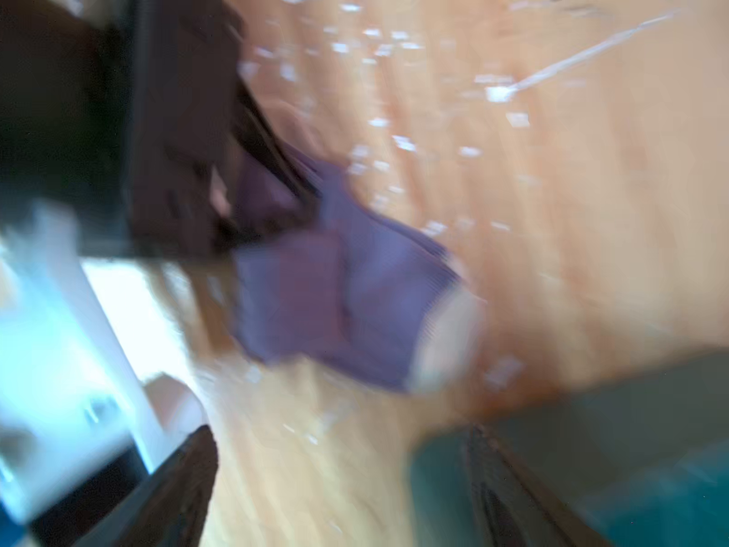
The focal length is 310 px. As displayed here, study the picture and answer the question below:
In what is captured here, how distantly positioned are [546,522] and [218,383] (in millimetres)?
155

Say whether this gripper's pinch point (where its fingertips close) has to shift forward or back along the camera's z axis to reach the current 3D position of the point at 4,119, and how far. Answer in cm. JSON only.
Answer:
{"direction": "back", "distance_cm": 4.2}

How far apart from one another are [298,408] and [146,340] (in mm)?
90

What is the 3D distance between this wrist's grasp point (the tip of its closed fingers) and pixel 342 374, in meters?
0.09

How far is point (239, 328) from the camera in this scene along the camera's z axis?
0.17 m

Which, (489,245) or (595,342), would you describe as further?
(595,342)

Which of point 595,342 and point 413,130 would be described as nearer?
point 413,130

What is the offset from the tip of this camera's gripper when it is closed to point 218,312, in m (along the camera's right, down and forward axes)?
(-0.073, -0.028, 0.069)

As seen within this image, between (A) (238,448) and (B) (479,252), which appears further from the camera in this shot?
(B) (479,252)

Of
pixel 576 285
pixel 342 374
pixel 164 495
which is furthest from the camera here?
pixel 576 285

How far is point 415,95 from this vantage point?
0.633 feet

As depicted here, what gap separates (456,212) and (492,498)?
15.2 cm

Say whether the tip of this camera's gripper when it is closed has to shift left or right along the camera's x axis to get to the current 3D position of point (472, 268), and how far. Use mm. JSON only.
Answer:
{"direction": "right", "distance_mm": 78}

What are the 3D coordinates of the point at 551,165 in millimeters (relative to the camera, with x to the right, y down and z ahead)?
(130, -71, 223)

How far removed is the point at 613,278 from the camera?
0.24 m

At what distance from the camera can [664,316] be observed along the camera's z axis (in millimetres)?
256

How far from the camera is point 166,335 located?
15.7cm

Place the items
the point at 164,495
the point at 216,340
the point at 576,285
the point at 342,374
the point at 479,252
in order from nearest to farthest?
the point at 164,495
the point at 216,340
the point at 342,374
the point at 479,252
the point at 576,285

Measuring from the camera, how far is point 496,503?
0.08 meters

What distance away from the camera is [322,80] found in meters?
0.18

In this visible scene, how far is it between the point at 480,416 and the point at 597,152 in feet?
0.64

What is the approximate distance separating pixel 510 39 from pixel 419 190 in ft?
0.39

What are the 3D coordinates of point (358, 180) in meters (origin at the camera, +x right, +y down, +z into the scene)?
(-0.004, -0.053, 0.185)

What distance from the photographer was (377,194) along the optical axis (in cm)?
18.8

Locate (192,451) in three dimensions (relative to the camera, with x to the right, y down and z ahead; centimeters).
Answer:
(-4.6, 4.4, 8.0)

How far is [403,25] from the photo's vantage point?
0.621 feet

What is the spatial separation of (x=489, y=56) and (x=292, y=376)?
0.755ft
